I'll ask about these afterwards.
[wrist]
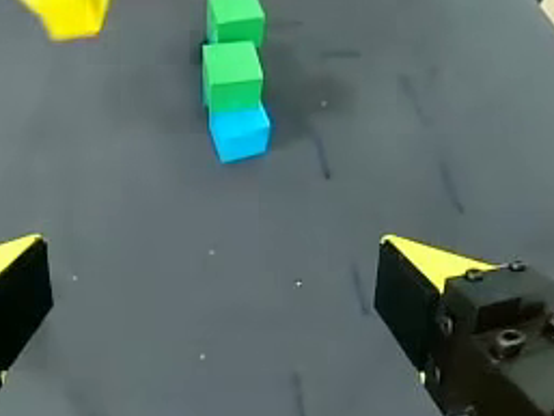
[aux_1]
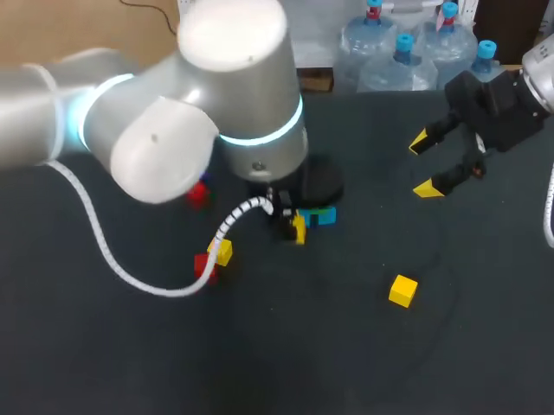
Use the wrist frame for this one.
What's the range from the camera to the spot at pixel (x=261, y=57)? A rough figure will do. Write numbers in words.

Thirteen inches.

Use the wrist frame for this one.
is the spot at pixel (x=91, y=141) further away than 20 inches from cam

No.

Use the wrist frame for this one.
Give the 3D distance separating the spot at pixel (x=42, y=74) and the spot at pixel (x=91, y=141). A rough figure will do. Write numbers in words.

Three inches.

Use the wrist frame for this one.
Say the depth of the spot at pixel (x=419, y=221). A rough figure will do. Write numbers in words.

Eleven inches.

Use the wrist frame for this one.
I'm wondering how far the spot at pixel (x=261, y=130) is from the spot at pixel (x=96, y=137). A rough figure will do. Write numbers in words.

Four inches.

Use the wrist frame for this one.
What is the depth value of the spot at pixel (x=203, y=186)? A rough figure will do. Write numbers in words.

Eleven inches.

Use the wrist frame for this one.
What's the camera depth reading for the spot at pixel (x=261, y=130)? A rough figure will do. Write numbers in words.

Ten inches.

